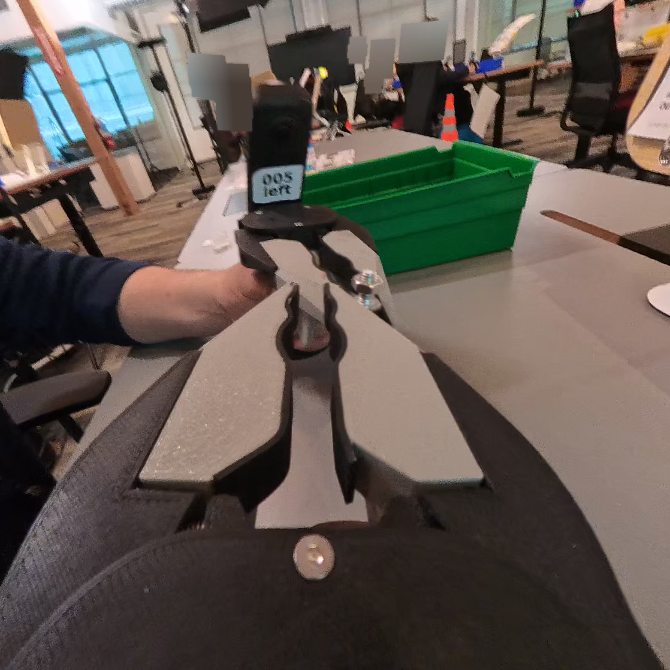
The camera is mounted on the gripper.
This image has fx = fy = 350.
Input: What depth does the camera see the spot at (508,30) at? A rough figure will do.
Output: It's about 147 in away.
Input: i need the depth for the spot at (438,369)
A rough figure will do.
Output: Approximately 4 in.
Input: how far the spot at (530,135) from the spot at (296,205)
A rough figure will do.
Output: It's about 204 in.
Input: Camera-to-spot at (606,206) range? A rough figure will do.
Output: 20 in.
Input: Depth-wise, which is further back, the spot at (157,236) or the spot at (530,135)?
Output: Farther: the spot at (530,135)
